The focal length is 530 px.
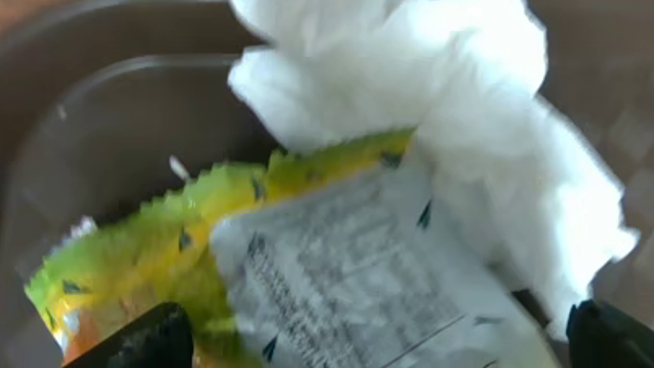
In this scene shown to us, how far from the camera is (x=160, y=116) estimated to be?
13.8 centimetres

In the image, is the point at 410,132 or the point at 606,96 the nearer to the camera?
the point at 410,132

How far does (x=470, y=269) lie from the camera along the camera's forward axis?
0.340 feet

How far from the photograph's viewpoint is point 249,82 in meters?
0.129

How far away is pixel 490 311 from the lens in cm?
9.9

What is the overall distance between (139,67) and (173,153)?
25mm

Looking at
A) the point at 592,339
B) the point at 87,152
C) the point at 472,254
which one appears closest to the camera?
the point at 592,339

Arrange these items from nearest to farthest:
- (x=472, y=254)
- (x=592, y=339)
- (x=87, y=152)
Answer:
(x=592, y=339) → (x=472, y=254) → (x=87, y=152)

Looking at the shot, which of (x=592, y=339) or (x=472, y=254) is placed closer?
(x=592, y=339)

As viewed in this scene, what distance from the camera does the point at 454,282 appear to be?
100 millimetres

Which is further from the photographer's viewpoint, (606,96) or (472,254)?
(606,96)

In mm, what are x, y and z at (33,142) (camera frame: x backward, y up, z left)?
(-136, 10, 71)

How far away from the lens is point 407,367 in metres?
0.095

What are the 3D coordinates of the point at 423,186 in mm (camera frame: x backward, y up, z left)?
(-109, 0, -20)

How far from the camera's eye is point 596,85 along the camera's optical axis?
5.72 inches

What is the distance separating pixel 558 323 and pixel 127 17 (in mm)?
131

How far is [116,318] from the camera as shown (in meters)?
0.104

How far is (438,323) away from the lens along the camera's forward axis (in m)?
0.097

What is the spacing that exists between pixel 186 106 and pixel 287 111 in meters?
0.029

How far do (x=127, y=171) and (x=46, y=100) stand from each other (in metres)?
0.028

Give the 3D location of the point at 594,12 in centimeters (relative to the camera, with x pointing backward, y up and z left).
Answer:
(-15.1, 5.3, -8.2)

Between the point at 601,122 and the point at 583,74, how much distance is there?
0.015m

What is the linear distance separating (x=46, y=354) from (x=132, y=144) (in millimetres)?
50
